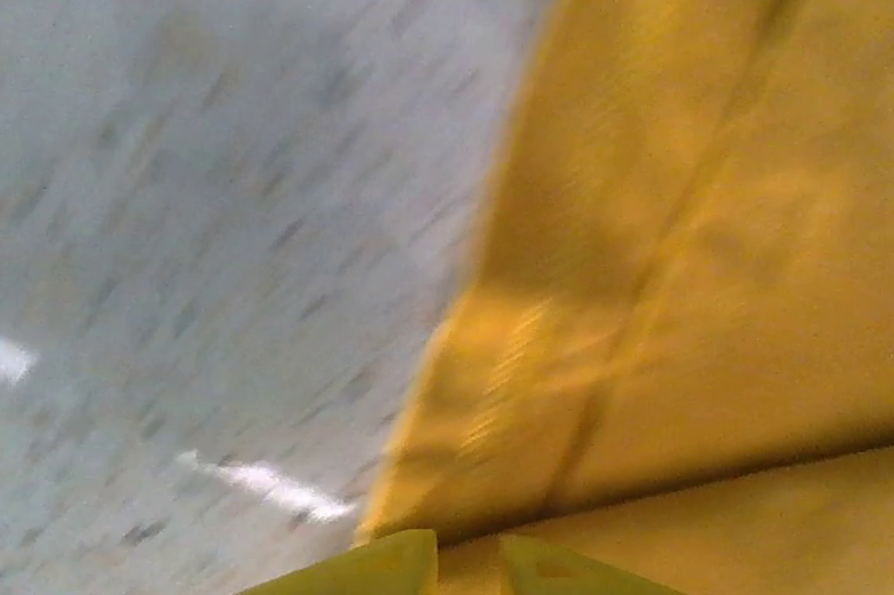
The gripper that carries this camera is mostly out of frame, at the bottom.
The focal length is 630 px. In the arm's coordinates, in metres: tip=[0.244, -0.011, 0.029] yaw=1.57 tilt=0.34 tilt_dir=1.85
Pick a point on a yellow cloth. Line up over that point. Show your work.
Yellow cloth: at (721, 289)
Where the gripper would land: (422, 471)
Offset right in the image ≈ 0.062 m
Offset up in the image ≈ 0.029 m
Image right, in the arm's axes = (cos(yaw), sin(yaw)) = (cos(1.57), sin(1.57)) = (0.001, 1.000)
Image up, in the arm's axes = (-sin(yaw), cos(yaw)) = (-1.000, 0.001)
Move = offset right · image right + offset up · image up = 0.062 · (0.001, 1.000) + 0.029 · (-1.000, 0.001) = (-0.029, 0.062) m
Goal = tip + move = (0.244, -0.011) + (-0.029, 0.062) = (0.215, 0.051) m
Length of the move = √((-0.029)² + 0.062²) = 0.068 m
Lined up already (within 0.02 m)? 0.068 ≥ 0.02, so no
